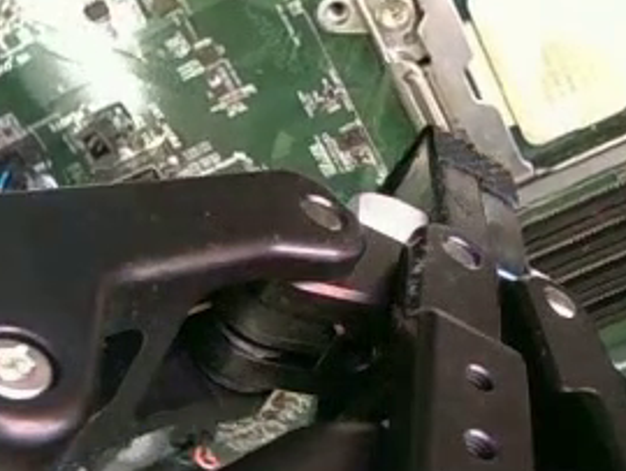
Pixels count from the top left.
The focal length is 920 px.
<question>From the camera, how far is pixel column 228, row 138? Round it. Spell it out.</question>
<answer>twenty-four centimetres</answer>
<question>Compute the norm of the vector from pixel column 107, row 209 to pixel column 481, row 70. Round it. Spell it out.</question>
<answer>fourteen centimetres</answer>
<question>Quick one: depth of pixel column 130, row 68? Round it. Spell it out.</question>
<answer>twenty-three centimetres</answer>
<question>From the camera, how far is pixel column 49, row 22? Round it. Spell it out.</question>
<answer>twenty-two centimetres</answer>
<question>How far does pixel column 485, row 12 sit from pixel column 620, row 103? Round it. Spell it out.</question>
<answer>four centimetres</answer>
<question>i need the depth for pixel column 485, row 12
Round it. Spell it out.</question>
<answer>twenty-one centimetres</answer>
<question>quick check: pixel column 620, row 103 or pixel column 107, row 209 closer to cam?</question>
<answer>pixel column 107, row 209</answer>
